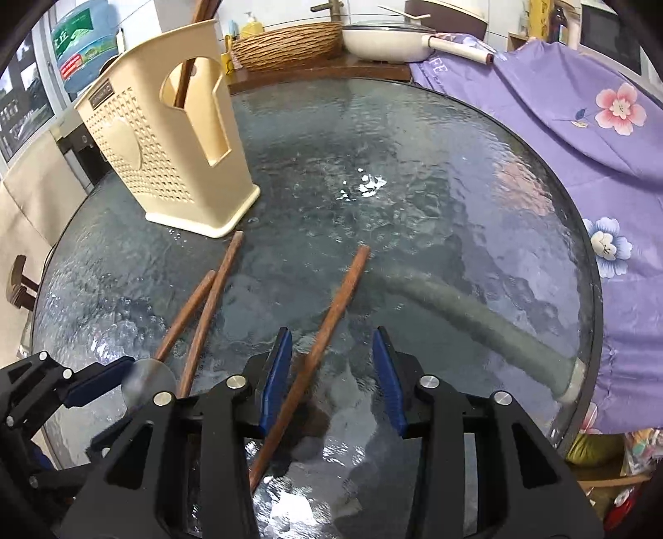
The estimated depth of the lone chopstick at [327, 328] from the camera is 5.4 in.
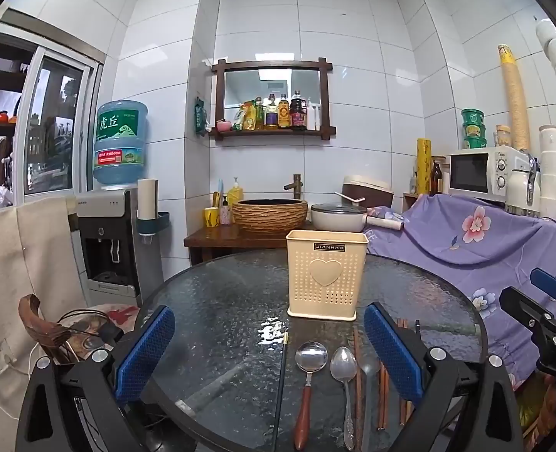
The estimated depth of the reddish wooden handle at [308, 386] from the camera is 9.8 in.
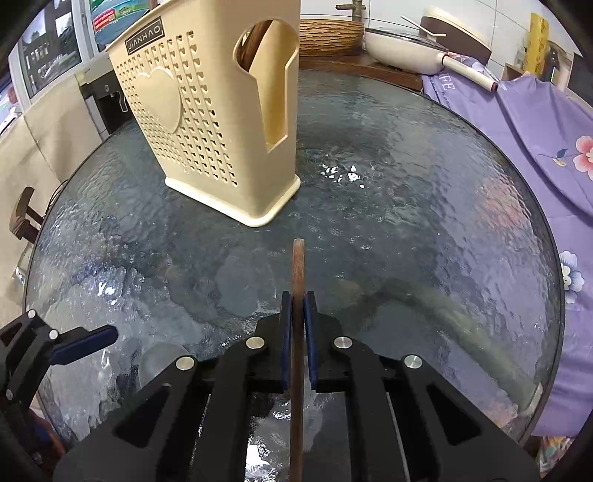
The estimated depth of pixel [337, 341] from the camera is 3.1 in.
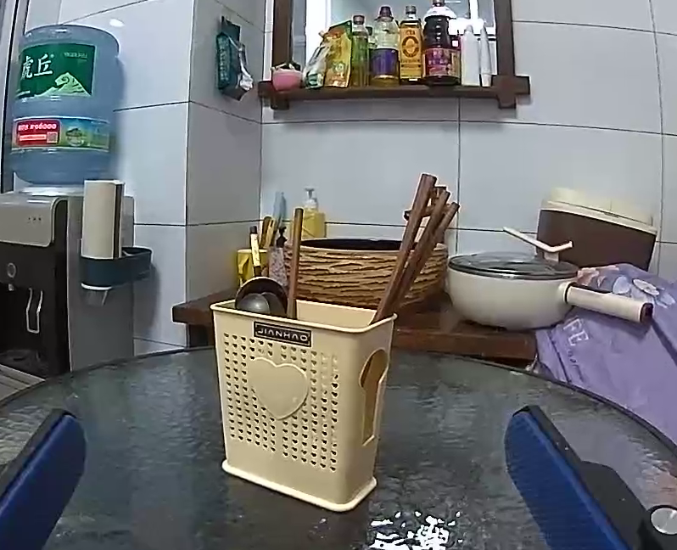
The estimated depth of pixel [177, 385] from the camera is 26.1 in.
